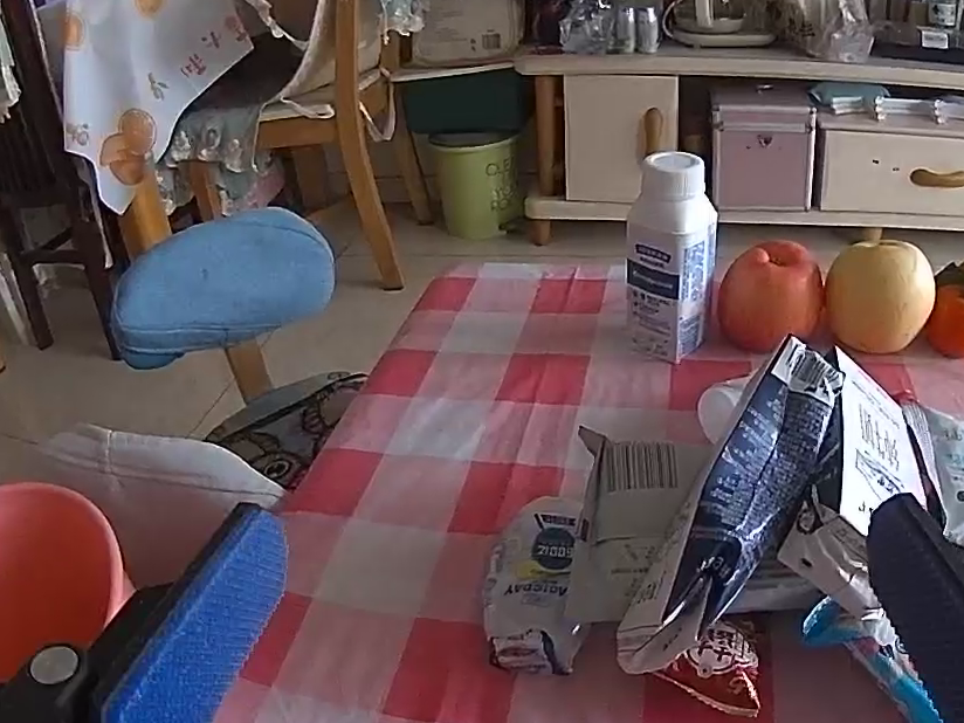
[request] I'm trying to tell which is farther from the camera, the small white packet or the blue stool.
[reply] The blue stool.
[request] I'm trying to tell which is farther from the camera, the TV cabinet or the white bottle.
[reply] The TV cabinet.
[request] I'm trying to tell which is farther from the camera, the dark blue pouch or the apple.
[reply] The apple.
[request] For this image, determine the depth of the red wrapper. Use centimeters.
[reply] 25.3cm.
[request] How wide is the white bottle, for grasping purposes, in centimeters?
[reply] 5.8cm.
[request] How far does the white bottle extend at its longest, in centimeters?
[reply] 13.9cm.
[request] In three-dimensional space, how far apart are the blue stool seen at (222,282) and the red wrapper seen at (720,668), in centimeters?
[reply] 63.8cm.
